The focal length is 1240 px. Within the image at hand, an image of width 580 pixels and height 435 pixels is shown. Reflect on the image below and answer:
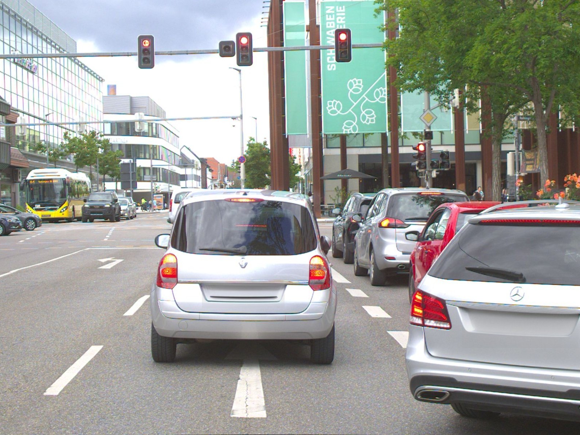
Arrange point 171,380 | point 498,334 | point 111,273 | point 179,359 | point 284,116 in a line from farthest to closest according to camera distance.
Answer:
point 284,116 > point 111,273 > point 179,359 > point 171,380 > point 498,334

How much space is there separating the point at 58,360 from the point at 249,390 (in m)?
2.52

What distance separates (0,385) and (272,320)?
2.36 m

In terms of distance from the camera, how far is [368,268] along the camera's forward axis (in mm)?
23488

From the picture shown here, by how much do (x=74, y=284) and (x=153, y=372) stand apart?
984cm

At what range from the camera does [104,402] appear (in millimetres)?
9048

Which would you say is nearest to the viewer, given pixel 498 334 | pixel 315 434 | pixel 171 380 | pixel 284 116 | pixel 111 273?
pixel 498 334

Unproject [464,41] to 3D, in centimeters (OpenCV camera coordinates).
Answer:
(384, -383, 2731)

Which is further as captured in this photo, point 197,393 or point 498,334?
point 197,393

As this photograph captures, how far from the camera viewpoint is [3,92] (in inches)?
3032

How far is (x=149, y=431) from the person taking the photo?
8.01 metres

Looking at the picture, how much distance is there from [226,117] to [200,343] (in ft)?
191

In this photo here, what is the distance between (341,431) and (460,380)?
1165 millimetres

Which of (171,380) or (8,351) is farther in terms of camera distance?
(8,351)

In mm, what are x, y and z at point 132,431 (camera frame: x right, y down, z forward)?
(-1016, 1372, 7989)

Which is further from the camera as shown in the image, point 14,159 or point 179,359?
point 14,159

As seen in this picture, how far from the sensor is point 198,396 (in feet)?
30.6

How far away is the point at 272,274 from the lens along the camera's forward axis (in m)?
10.7

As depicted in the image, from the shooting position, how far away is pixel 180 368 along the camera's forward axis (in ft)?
36.2

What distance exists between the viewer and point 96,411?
8.69 m

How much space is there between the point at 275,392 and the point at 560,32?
22.2 m

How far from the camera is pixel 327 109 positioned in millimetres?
68636

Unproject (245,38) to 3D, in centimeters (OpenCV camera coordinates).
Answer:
(-138, -550, 3835)
